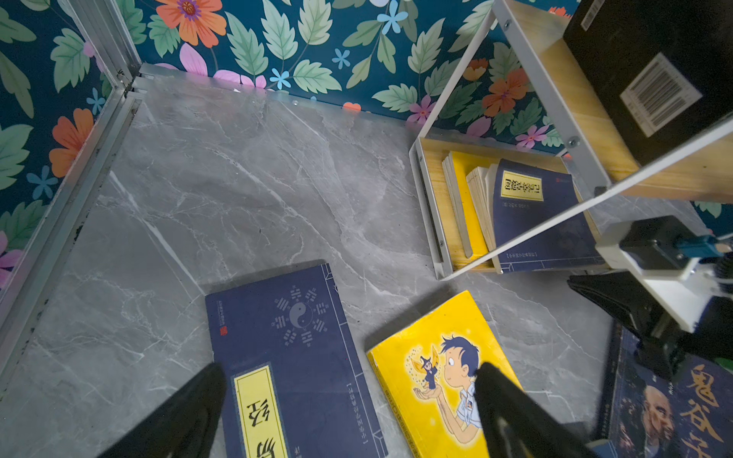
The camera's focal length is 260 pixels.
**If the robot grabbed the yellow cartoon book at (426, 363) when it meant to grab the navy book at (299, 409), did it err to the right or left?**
right

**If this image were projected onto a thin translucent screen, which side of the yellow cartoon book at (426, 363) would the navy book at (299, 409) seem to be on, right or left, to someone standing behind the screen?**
right

